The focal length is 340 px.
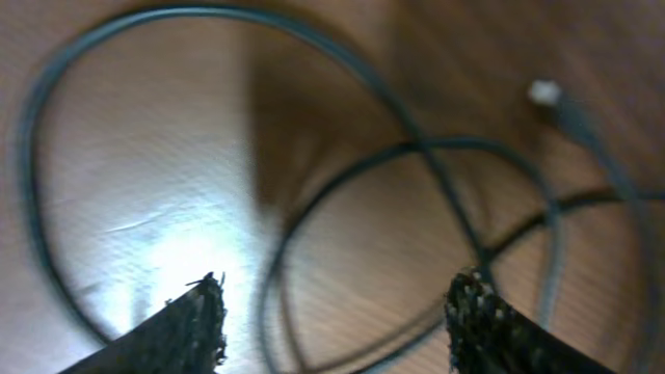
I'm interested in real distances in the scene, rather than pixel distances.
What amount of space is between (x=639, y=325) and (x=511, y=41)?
160mm

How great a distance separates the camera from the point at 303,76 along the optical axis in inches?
4.76

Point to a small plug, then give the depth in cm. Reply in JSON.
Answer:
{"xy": [546, 95], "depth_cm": 13.5}

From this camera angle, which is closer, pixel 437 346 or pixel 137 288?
pixel 137 288

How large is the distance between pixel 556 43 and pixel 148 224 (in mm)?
172

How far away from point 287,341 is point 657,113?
0.187 m

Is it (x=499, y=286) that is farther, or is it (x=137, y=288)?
(x=499, y=286)

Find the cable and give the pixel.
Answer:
[416, 147]

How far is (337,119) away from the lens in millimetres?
126

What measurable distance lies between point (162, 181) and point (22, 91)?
5.1 cm

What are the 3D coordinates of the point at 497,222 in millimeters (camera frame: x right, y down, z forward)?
(73, 16, 145)

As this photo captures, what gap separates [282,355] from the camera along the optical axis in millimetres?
146

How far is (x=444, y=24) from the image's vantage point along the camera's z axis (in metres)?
0.123

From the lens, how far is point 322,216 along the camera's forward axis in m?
0.134

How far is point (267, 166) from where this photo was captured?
12.7 cm

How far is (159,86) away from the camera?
0.378 feet

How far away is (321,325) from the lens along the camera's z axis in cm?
14.5

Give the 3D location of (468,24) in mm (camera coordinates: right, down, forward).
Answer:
(52, -60, 125)

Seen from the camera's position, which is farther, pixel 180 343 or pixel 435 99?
pixel 435 99
